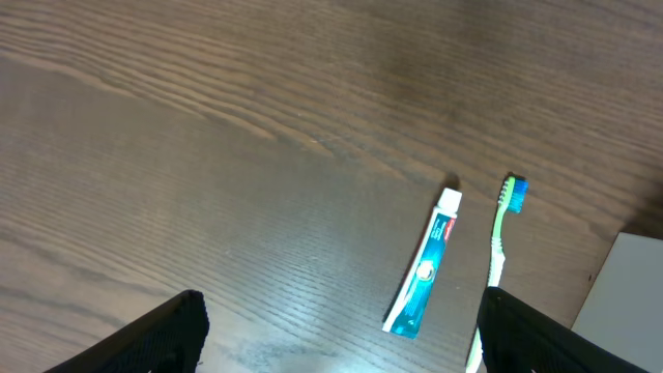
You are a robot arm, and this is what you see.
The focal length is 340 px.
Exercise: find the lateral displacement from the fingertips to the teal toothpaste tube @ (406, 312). right: 6.7 centimeters
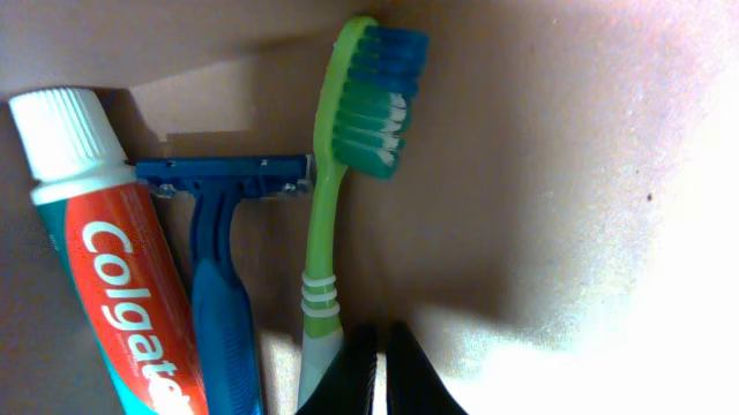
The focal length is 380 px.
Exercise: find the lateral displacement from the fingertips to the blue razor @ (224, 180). left: 3.2 centimeters
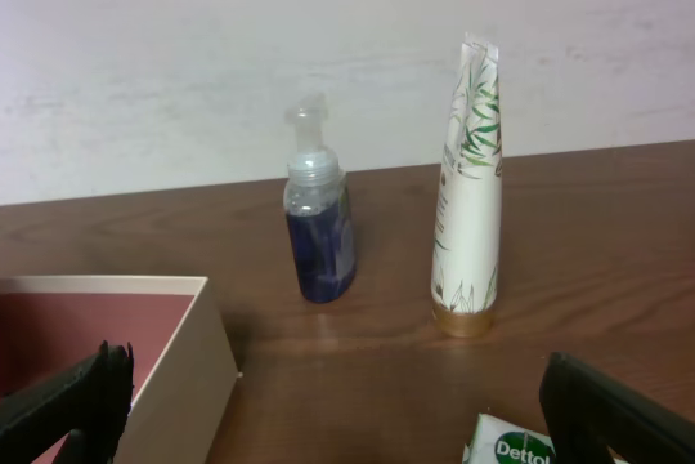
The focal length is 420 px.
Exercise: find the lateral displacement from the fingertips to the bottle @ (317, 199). left: 1.5 centimeters
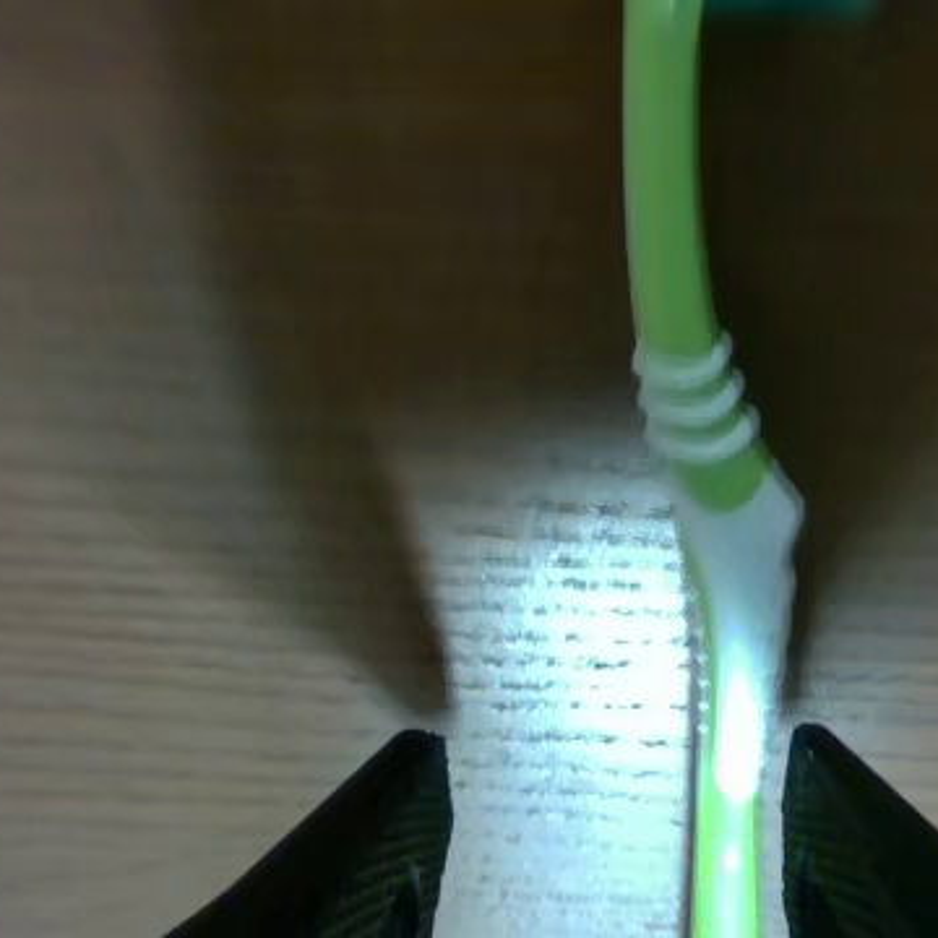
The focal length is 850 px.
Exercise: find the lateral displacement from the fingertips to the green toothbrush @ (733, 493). right: 1.4 centimeters
